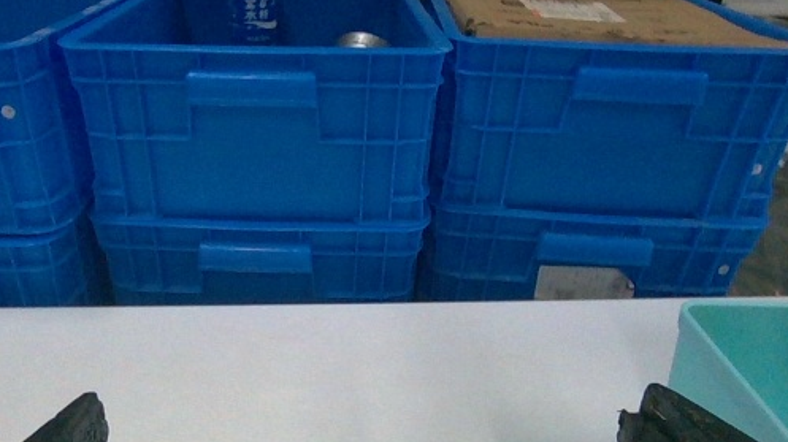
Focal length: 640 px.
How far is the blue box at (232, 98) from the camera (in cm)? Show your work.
Real size: about 29.0 cm
Opposite edges: (81, 97), (433, 100)
Apparent size = sqrt((433 - 81)^2 + (100 - 97)^2) = 352 px
Distance from the camera = focal length * real size / apparent size = 640 * 29.0 / 352 = 52.7 cm
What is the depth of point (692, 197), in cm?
59.4
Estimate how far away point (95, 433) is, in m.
0.097
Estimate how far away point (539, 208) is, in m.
0.611
